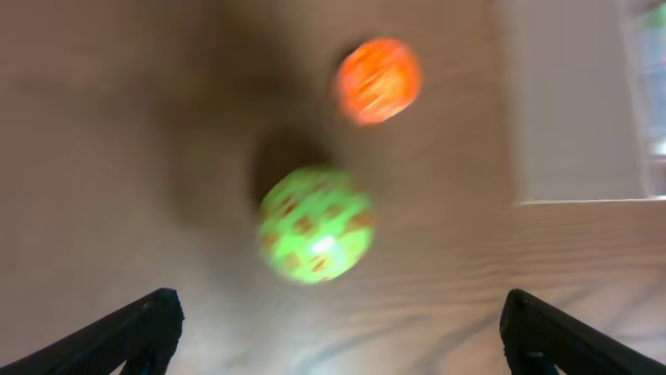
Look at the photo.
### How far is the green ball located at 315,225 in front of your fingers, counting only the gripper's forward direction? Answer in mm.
Still 72 millimetres.

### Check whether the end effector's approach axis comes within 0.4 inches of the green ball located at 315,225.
no

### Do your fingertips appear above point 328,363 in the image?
Yes.

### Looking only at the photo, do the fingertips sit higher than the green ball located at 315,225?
No.

